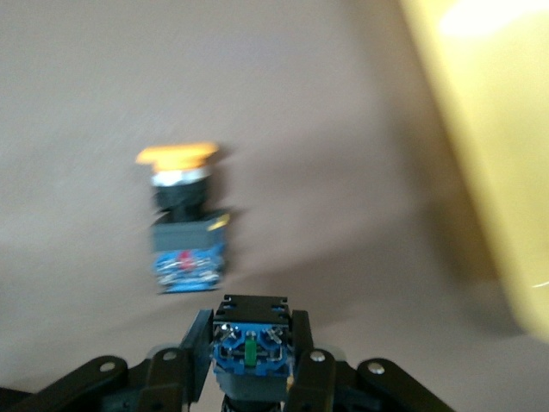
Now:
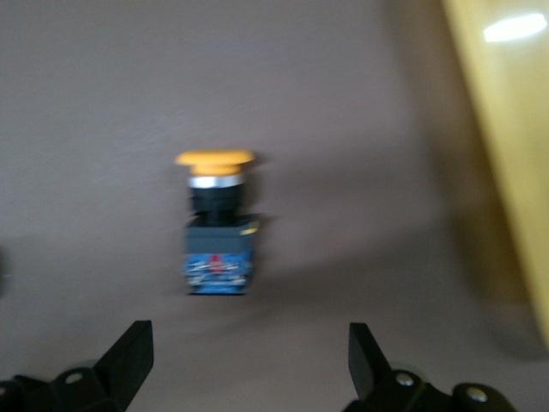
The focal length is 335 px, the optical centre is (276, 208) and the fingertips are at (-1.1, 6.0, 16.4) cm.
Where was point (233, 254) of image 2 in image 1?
[202, 250]
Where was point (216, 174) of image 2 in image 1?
[179, 169]
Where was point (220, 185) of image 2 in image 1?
[184, 180]
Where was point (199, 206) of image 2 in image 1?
[164, 202]
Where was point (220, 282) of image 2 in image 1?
[191, 279]
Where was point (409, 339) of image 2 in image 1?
[387, 325]
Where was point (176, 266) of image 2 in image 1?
[146, 266]
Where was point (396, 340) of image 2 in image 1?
[374, 328]
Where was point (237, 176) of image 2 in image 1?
[201, 169]
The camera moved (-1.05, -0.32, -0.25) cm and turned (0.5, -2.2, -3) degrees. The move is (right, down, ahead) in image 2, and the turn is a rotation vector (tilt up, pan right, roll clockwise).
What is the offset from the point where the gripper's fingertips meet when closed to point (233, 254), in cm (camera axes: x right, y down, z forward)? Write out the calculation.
In image 1: (202, 250)
Lens distortion: small
With the camera's turn undone = (202, 250) rotated by (-0.5, 2.2, 3) degrees = (213, 249)
Parallax in x = 213 − 233 = -20 px
Pixels from centre = 213 − 276 = -63 px
Depth = (focal length × move right − pixels from centre × move ahead) ÷ parallax = (335 × (-1.05) − (-63) × (-0.25)) ÷ (-20) = (-351.75 − 15.75) ÷ (-20) = -367.5 ÷ (-20) = 18.4 cm
Right of the camera = (x − centre x) × depth ÷ focal length = (233 − 276) × 18.4 ÷ 335 = -2.4 cm
Down from the camera = (y − centre y) × depth ÷ focal length = (254 − 208) × 18.4 ÷ 335 = 2.5 cm
Offset = (right, down, depth) − fingertips = (-2.4, 2.5, 18.4) − (-1.1, 6.0, 16.4) = (-1.3, -3.5, 2.0) cm
Would the fingertips close on that exact spot? no
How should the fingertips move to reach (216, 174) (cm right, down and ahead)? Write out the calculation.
In image 1: (179, 169)
Lens distortion: small
With the camera's turn undone = (179, 169) rotated by (-0.5, 2.2, 3) degrees = (195, 168)
Parallax in x = 195 − 216 = -21 px
Pixels from centre = 195 − 276 = -81 px
Depth = (focal length × move right − pixels from centre × move ahead) ÷ parallax = (335 × (-1.05) − (-81) × (-0.25)) ÷ (-21) = (-351.75 − 20.25) ÷ (-21) = -372 ÷ (-21) = 17.7 cm
Right of the camera = (x − centre x) × depth ÷ focal length = (216 − 276) × 17.7 ÷ 335 = -3.2 cm
Down from the camera = (y − centre y) × depth ÷ focal length = (174 − 208) × 17.7 ÷ 335 = -1.8 cm
Offset = (right, down, depth) − fingertips = (-3.2, -1.8, 17.7) − (-1.1, 6.0, 16.4) = (-2.1, -7.8, 1.3) cm
Would the fingertips close on that exact spot? no
